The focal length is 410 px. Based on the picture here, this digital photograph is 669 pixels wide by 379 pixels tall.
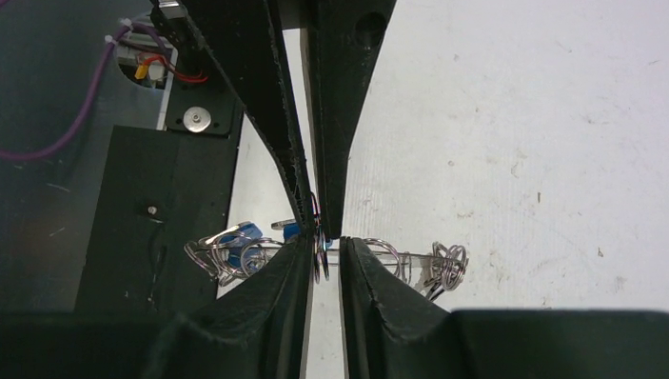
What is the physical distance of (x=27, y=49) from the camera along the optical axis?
0.453 meters

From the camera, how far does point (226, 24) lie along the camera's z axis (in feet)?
0.292

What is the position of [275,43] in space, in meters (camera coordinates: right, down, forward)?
(-0.014, -0.034, 0.095)

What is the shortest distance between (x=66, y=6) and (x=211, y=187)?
0.903 ft

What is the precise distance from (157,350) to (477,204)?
46.8 centimetres

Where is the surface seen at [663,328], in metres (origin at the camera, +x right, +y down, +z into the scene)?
(0.027, 0.011, 0.033)

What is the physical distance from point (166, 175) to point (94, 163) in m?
0.078

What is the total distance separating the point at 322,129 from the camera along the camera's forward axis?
4.55 inches

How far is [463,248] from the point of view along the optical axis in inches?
17.58

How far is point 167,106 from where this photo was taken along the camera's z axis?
446 mm

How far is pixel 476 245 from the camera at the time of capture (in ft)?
1.490

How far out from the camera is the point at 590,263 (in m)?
0.463

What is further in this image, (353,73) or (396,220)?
(396,220)

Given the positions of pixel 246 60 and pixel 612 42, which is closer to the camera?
pixel 246 60

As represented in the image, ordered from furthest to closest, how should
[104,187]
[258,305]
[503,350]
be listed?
[104,187] → [258,305] → [503,350]

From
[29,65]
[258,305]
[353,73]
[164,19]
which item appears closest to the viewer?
[258,305]

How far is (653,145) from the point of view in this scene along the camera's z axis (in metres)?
0.508

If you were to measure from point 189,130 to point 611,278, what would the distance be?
1.628 ft

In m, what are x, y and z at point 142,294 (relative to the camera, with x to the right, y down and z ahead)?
(-0.189, 0.103, 0.402)

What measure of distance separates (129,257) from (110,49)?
23.2 centimetres

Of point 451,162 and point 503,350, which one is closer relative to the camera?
point 503,350

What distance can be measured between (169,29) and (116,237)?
0.686 ft

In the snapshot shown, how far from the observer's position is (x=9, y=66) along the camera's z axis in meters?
0.446
